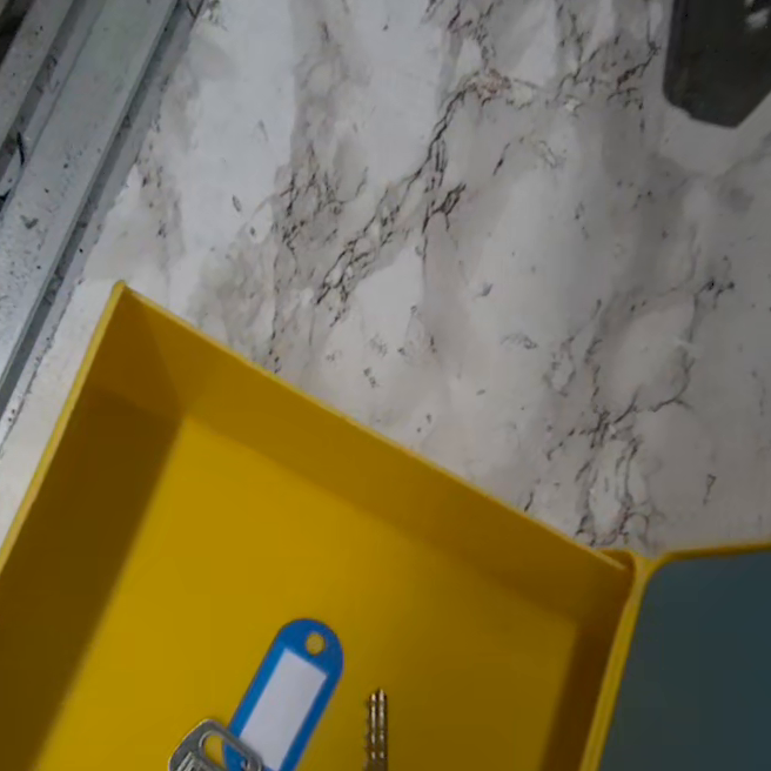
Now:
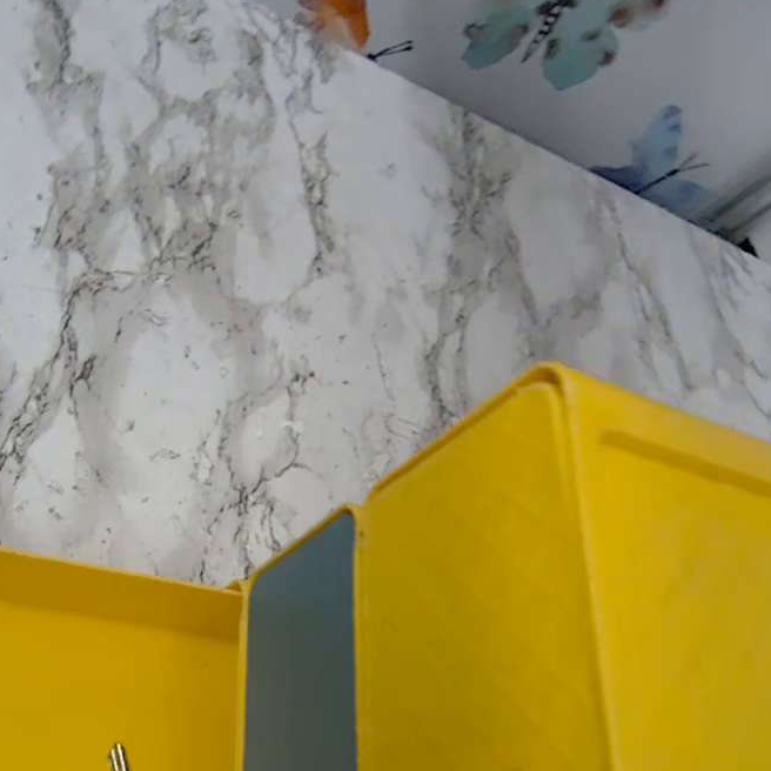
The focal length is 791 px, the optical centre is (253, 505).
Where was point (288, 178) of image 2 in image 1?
hidden
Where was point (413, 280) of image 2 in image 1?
out of view
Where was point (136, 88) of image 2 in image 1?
out of view
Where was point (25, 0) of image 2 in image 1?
out of view
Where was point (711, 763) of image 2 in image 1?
out of view
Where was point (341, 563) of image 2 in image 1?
out of view
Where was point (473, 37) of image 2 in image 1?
out of view
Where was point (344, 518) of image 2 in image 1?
out of view
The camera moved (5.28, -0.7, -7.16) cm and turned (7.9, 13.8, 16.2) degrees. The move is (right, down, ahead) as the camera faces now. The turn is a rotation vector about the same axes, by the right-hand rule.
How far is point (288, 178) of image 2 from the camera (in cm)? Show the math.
In image 1: hidden, so can't triangulate
Depth ≈ 46.2 cm
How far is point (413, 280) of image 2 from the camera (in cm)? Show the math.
In image 1: out of view, so can't triangulate
Depth ≈ 48.1 cm
